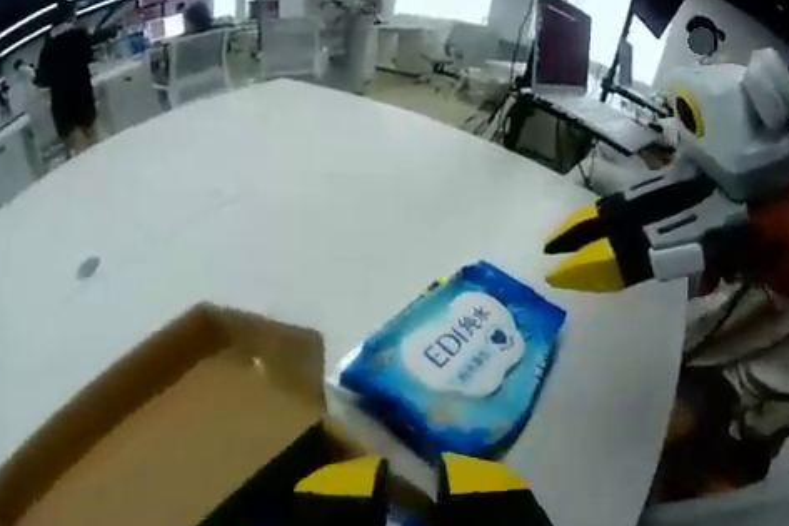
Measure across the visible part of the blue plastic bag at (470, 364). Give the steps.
Actual size ≈ 12.1 cm
Opposite edges: (406, 311), (529, 413)
Apparent size = √((529 - 406)² + (413 - 311)²) = 160 px
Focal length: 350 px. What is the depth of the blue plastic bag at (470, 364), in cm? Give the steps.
Distance from the camera = focal length × actual size / apparent size = 350 × 12.1 / 160 = 26.5 cm
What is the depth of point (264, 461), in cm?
13.7
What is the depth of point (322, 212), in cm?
40.8
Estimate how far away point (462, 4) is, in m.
3.418
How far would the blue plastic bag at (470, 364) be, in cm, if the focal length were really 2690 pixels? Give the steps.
Distance from the camera = focal length × actual size / apparent size = 2690 × 12.1 / 160 = 203.4 cm
